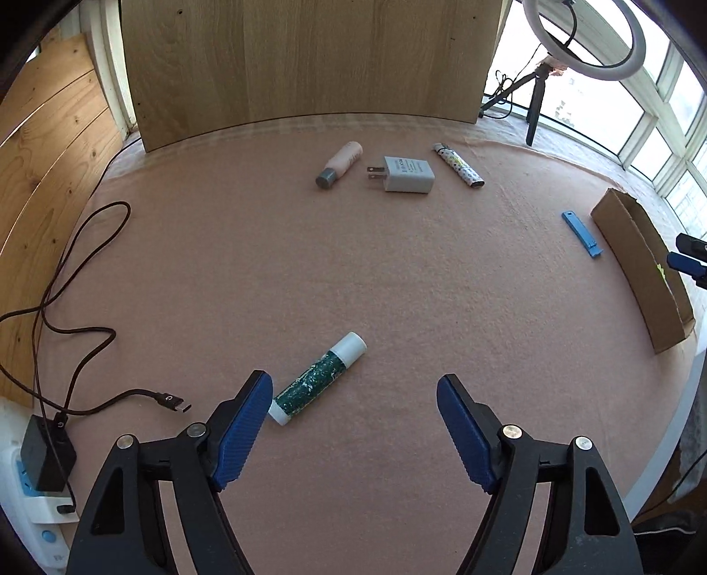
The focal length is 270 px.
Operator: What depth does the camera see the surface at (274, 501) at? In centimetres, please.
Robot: About 12.6 cm.
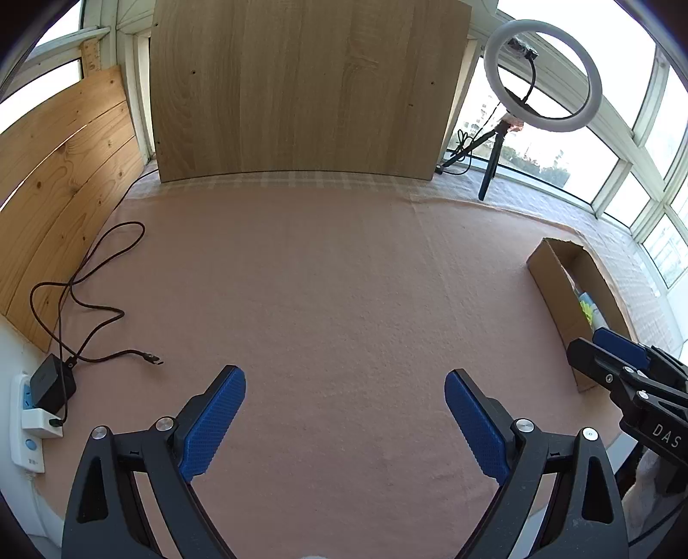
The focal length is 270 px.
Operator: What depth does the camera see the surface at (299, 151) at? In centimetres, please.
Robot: About 42.5 cm.
